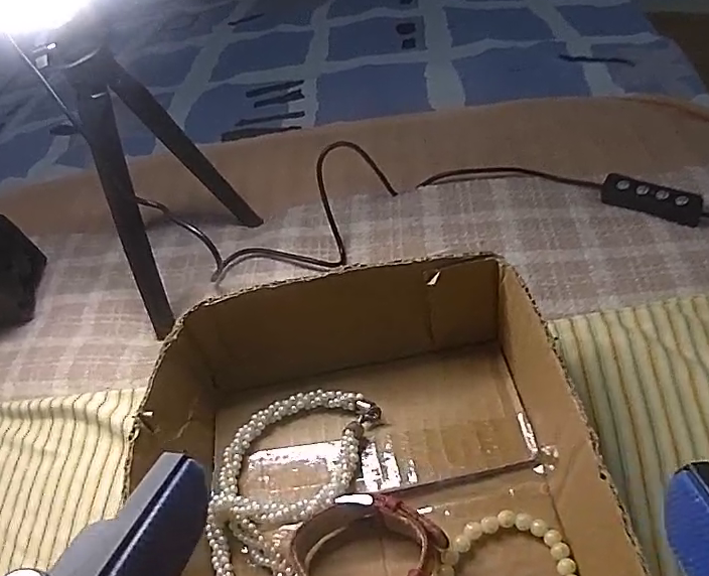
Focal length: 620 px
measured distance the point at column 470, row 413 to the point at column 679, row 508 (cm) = 19.3
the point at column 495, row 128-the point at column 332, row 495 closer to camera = point at column 332, row 495
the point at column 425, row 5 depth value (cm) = 75.9
